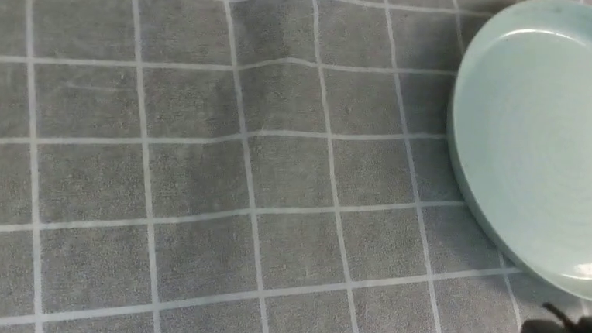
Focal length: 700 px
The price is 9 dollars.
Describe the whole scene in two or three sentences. A grey cloth with a grid of white lines is spread out and fills most of the view, with a few wrinkles in it. A smooth, pale green round dish sits on it at the right and is partly cut off by the edge of the photo. A bit of something dark shows in the bottom right corner.
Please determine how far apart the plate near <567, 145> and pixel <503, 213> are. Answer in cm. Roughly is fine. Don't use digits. Seven centimetres
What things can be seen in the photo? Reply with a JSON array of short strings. ["pale green plate", "grey checked cloth", "dark object at the bottom right edge"]
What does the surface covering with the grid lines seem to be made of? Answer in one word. Fabric
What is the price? The price is 9 dollars.
